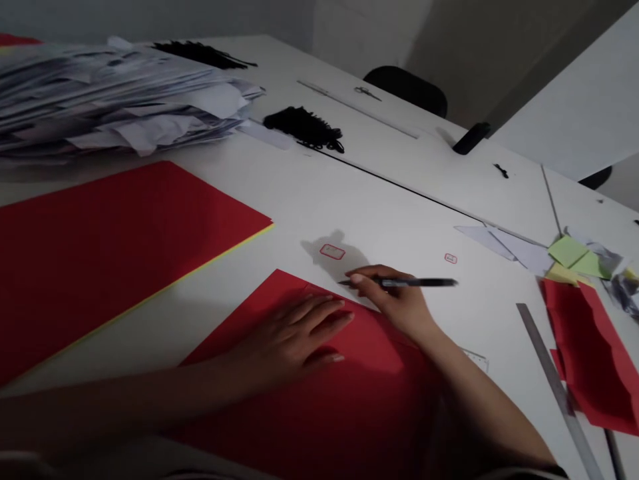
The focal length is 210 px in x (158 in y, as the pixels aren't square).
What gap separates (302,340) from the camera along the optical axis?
236mm

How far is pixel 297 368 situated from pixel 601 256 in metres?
0.83

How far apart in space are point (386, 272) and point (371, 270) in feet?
0.06

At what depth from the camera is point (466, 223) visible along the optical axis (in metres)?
0.42

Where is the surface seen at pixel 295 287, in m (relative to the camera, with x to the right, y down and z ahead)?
(-0.030, 0.087, 0.307)

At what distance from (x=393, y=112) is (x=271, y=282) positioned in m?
0.76

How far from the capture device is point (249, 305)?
288 mm

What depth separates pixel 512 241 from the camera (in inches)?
16.23

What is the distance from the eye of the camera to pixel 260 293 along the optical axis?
301 millimetres

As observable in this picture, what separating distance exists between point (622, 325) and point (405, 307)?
0.68 meters

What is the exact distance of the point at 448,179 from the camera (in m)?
0.50

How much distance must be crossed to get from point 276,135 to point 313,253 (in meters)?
0.35

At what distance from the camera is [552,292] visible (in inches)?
13.68

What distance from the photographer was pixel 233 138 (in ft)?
1.49

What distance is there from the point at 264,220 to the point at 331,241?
0.365 feet

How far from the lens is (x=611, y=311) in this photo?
0.36m

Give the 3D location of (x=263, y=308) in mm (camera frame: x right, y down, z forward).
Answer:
(-64, 111, 279)

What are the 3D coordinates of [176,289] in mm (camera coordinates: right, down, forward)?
(-161, 78, 294)
